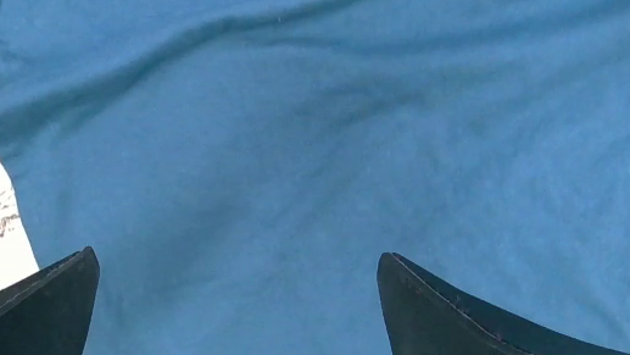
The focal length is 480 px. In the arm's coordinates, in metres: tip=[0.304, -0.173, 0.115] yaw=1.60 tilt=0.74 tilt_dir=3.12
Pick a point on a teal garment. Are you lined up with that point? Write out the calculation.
Teal garment: at (245, 100)
Spot straight below the gripper: (237, 216)
Offset right in the image ≈ 0.005 m
Offset up in the image ≈ 0.057 m
Image right, in the arm's axes = (cos(yaw), sin(yaw)) = (cos(1.60), sin(1.60)) = (-0.029, 1.000)
Image up, in the arm's axes = (-sin(yaw), cos(yaw)) = (-1.000, -0.029)
Move = offset right · image right + offset up · image up = 0.005 · (-0.029, 1.000) + 0.057 · (-1.000, -0.029) = (-0.057, 0.003) m
Goal = tip + move = (0.304, -0.173) + (-0.057, 0.003) = (0.247, -0.170) m
Distance to move = √((-0.057)² + 0.003²) = 0.057 m
Lined up (within 0.02 m)? 0.057 ≥ 0.02, so no
